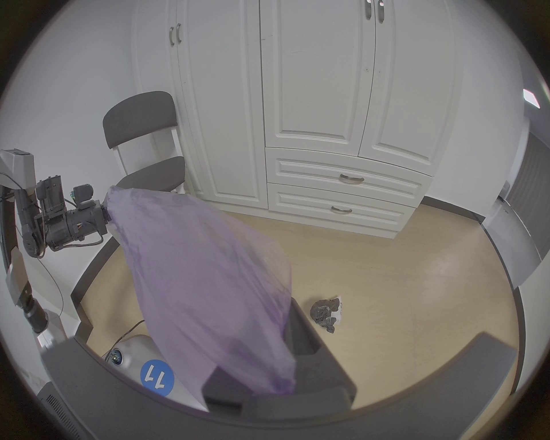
pixel 269,200 depth value (cm): 82.1
pixel 355,257 depth value (cm): 70.4
pixel 357,319 depth value (cm): 48.6
pixel 389,154 depth value (cm): 48.6
pixel 285,202 depth value (cm): 80.4
pixel 203,180 depth value (cm): 84.0
pixel 316,231 camera distance (cm): 84.5
